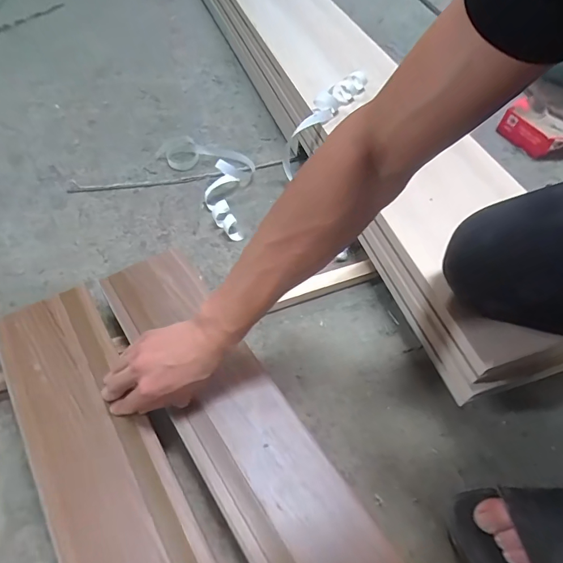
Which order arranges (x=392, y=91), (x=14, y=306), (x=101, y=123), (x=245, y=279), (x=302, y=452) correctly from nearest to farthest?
(x=392, y=91) → (x=245, y=279) → (x=302, y=452) → (x=14, y=306) → (x=101, y=123)

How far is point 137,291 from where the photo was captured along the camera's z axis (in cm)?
55.7

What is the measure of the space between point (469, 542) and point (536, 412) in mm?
203

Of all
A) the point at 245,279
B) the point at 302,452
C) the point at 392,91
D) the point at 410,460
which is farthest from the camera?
the point at 410,460

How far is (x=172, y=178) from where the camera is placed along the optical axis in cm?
80.0

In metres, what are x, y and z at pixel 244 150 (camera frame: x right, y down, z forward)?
(-0.076, -0.273, 0.858)

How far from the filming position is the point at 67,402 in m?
0.461

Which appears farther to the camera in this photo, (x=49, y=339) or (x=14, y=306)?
(x=14, y=306)

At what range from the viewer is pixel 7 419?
0.504 metres

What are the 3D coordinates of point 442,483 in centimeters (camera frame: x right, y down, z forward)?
(19.0, 23.8, 48.7)

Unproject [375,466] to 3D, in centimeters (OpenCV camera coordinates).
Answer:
(11.3, 22.1, 49.2)

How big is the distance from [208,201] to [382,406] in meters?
0.459

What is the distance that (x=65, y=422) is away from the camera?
1.478ft

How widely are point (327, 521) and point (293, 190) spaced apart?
328mm

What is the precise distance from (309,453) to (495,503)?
0.207 meters

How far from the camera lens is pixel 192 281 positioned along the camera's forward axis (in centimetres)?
59.4

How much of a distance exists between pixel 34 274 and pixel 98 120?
407 mm

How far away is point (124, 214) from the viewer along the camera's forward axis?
0.729m

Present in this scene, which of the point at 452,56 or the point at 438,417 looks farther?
the point at 438,417

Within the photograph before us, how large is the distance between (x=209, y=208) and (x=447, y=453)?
54.2 centimetres

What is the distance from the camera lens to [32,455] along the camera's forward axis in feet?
1.424

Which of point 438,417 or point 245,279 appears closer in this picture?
point 245,279

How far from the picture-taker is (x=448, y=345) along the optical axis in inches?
20.13
